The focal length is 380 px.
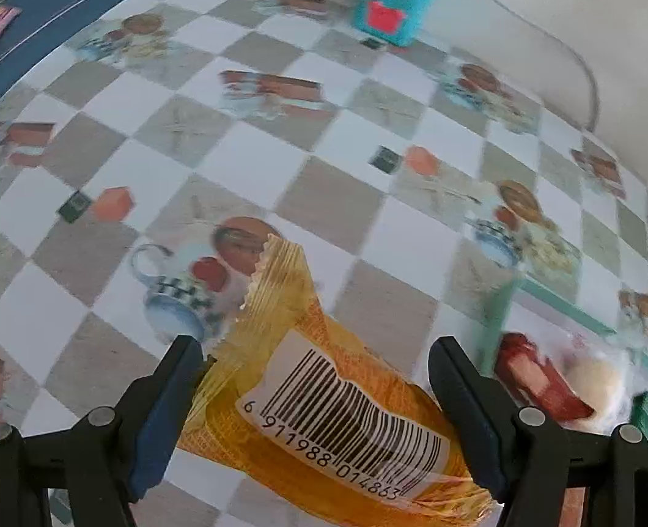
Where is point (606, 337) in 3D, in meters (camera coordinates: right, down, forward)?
(0.232, 0.064, 0.241)

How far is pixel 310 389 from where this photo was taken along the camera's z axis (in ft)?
0.30

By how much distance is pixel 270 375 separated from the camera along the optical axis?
0.300 feet

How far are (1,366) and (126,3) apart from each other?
1.339ft

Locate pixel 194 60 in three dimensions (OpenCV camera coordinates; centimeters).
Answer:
(-12.1, -18.8, 29.9)

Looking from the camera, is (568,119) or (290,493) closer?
(290,493)

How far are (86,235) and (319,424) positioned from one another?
0.702ft

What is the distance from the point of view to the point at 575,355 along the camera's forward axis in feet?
0.81

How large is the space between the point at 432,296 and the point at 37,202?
29.7 centimetres

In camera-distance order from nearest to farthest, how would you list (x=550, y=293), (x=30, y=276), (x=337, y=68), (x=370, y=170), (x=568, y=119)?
1. (x=30, y=276)
2. (x=550, y=293)
3. (x=370, y=170)
4. (x=337, y=68)
5. (x=568, y=119)

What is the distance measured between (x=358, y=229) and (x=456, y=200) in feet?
0.31

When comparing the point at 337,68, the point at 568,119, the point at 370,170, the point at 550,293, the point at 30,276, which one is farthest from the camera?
the point at 568,119

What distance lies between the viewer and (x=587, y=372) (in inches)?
8.46

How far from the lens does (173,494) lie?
171 millimetres

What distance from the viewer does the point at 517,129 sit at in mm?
352

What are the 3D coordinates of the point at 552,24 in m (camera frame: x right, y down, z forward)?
(0.269, -0.271, 0.309)

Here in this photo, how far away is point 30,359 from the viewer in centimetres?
17.8

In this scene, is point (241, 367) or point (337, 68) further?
point (337, 68)

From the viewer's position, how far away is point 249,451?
0.293 feet

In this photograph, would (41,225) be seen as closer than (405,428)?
No

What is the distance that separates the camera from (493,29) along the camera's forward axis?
354mm

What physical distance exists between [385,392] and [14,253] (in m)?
0.26

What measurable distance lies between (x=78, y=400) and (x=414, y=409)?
0.19 m
